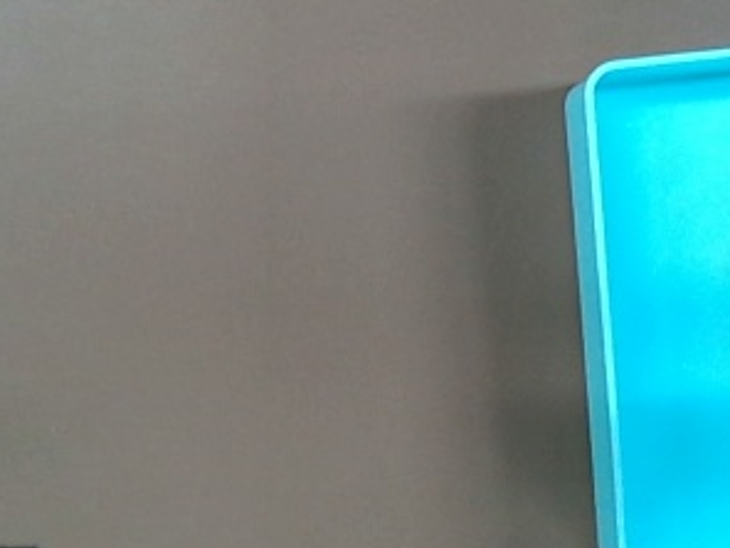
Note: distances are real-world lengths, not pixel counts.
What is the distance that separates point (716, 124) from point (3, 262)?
41.1 centimetres

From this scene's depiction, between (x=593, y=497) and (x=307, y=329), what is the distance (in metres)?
0.20

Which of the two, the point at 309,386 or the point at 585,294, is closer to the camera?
the point at 585,294

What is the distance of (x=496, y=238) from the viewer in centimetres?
54.1

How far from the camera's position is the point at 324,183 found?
53.7cm

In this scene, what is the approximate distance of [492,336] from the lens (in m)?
0.55

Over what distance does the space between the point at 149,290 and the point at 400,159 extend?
0.529 ft

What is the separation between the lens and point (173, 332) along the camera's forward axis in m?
0.55

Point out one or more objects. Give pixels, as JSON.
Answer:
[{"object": "bin", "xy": [590, 319]}]

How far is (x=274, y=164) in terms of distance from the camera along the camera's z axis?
53.5 cm

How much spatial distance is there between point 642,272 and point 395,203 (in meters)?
0.15

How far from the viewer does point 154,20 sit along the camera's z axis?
52.2cm

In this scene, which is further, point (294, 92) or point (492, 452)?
point (492, 452)

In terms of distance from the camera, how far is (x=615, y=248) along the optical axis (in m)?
0.54

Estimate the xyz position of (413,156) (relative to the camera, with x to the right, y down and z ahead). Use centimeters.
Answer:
(2.7, -6.6, 53.3)

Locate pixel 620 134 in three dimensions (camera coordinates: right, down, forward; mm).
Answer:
(144, -79, 529)

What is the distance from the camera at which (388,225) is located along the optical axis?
54.0 cm
